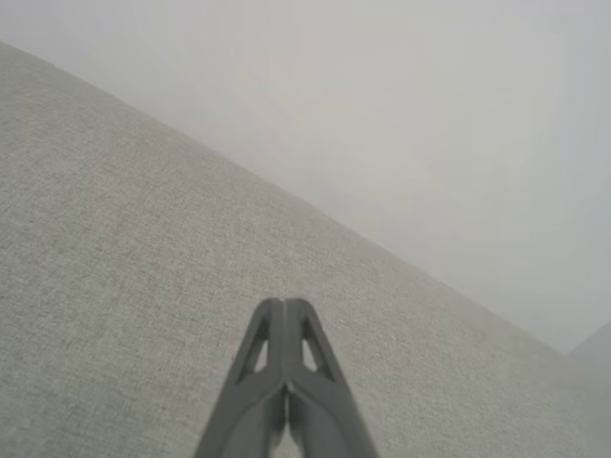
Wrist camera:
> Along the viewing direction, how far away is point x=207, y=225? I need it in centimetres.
about 32.5 cm
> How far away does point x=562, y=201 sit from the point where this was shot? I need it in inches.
about 26.9 in
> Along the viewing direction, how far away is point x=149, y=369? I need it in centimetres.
about 21.1 cm
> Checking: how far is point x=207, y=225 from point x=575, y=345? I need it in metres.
about 0.766 m
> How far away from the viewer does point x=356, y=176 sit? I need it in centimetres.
about 67.4 cm
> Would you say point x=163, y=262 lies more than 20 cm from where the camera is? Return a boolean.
true
